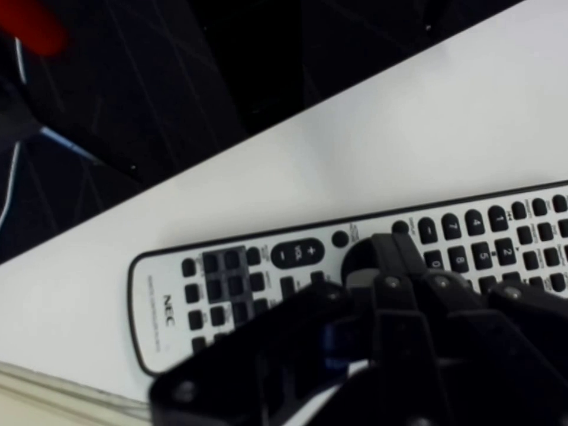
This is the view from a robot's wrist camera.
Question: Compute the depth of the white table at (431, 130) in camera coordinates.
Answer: Looking through the camera, the white table at (431, 130) is about 8.1 inches away.

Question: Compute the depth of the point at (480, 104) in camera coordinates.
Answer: Looking through the camera, the point at (480, 104) is about 8.2 inches away.

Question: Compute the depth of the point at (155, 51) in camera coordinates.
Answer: Looking through the camera, the point at (155, 51) is about 38.8 inches away.

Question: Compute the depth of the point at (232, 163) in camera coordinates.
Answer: Looking through the camera, the point at (232, 163) is about 8.0 inches away.

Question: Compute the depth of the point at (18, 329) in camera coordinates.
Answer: Looking through the camera, the point at (18, 329) is about 7.6 inches away.

